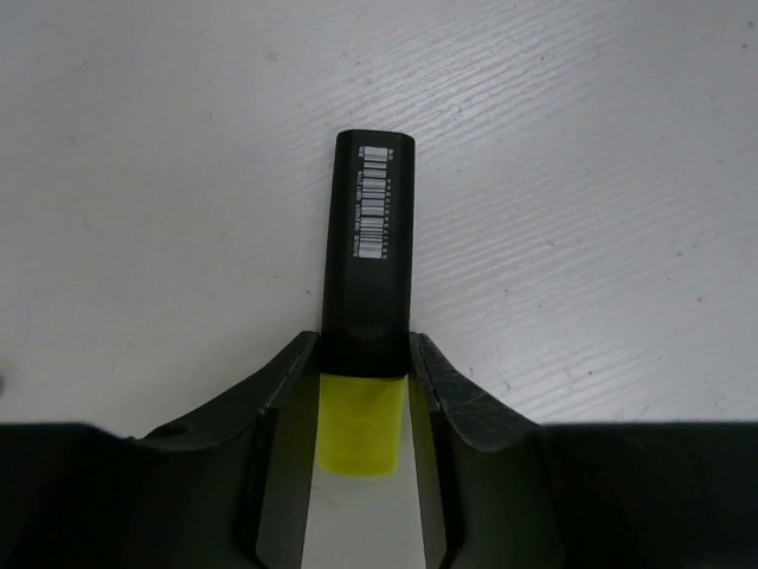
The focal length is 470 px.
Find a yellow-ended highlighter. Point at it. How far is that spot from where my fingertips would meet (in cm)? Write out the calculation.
Where the fingertips would meet: pixel (364, 341), depth ≈ 14.9 cm
Yellow-ended highlighter: pixel (364, 350), depth ≈ 13.9 cm
Ahead = object depth - fingertip depth = 13.9 - 14.9 = -1.0 cm
Right of the fingertips ≈ 0.0 cm
Down from the fingertips ≈ 0.1 cm
Total distance = √(ahead² + right² + down²) = √((-1.0)² + 0.0² + 0.1²) = 1.0 cm
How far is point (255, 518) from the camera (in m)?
0.077
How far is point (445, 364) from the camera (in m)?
0.112
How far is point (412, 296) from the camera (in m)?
0.153
